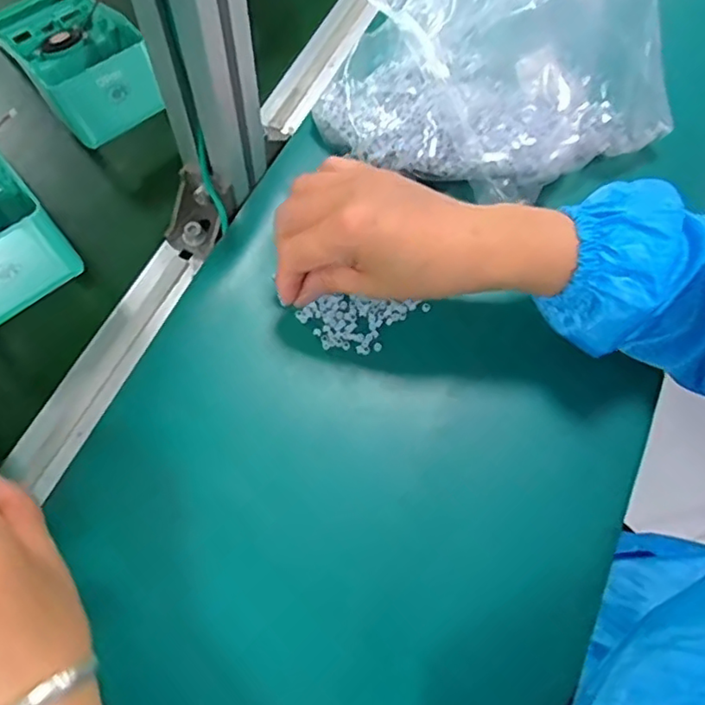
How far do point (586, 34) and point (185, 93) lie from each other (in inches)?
11.08

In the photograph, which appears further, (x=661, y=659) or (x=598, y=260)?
(x=598, y=260)

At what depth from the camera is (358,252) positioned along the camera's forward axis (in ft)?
1.026

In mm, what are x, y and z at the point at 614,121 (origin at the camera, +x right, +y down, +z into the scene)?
(195, -173, 443)

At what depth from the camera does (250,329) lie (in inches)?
15.15

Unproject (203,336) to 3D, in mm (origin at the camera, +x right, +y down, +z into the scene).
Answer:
(-98, -11, 385)

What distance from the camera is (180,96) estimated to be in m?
0.327

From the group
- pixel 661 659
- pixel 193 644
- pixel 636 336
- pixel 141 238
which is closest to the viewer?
pixel 661 659

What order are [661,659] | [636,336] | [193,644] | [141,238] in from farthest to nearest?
[141,238]
[636,336]
[193,644]
[661,659]

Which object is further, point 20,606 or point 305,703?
point 305,703

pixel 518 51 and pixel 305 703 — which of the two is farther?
pixel 518 51

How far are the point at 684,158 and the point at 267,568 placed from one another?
4.898 ft

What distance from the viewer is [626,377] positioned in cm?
38.5

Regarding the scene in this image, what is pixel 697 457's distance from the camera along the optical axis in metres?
0.790

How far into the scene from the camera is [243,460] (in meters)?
0.356

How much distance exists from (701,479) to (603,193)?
60.3 centimetres

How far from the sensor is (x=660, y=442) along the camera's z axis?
0.816 m

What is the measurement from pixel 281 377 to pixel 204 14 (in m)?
0.206

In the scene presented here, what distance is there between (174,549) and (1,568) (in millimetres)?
104

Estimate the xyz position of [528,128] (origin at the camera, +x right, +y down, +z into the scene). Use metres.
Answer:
(0.125, -0.160, 0.421)

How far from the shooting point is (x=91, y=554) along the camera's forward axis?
313 mm

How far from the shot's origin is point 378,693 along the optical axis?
1.064ft

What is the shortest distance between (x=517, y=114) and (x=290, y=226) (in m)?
0.194
